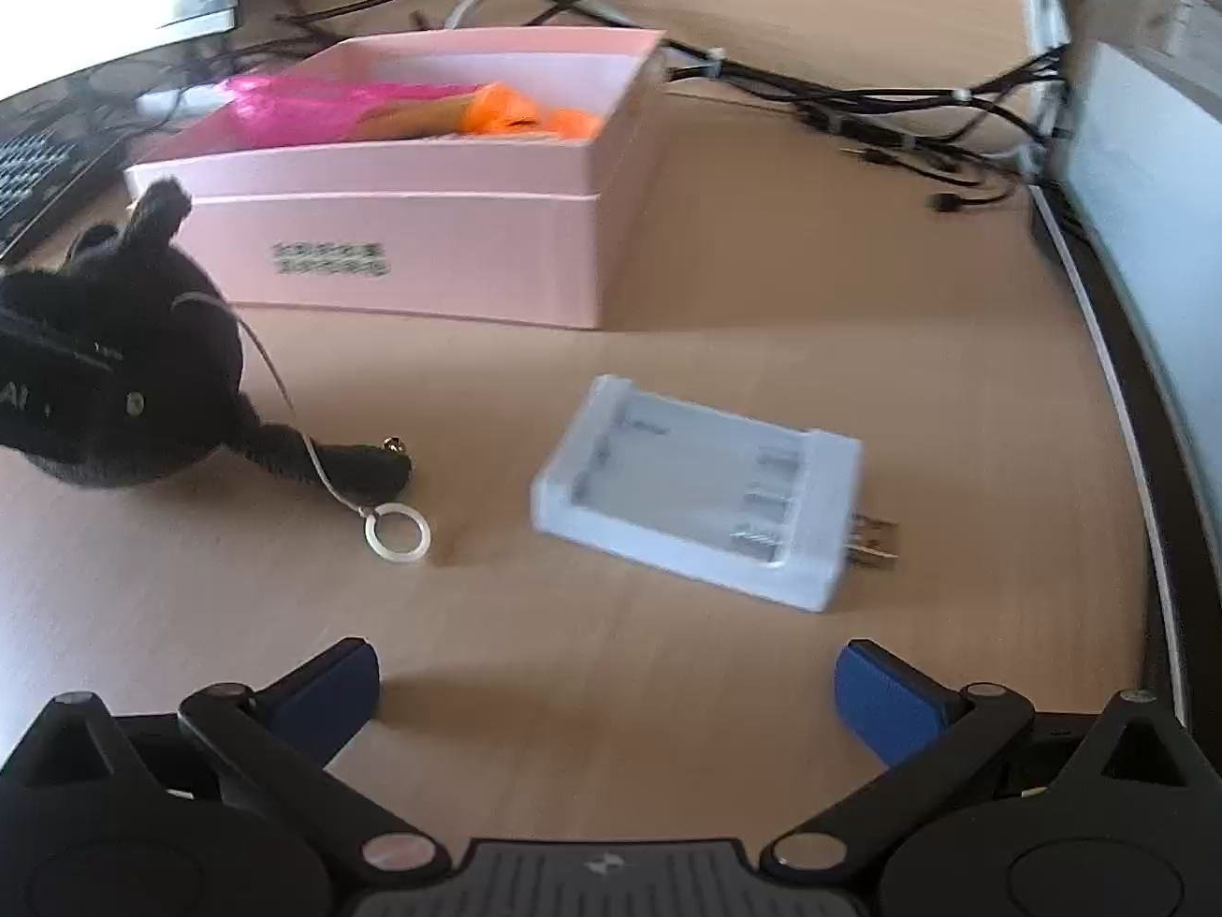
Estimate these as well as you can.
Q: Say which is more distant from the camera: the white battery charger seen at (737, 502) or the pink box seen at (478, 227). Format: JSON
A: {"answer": "pink box"}
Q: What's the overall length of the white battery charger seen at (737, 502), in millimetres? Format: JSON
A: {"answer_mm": 76}
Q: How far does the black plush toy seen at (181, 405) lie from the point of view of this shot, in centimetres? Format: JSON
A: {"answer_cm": 15.7}
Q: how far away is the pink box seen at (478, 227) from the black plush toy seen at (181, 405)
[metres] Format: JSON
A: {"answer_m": 0.110}
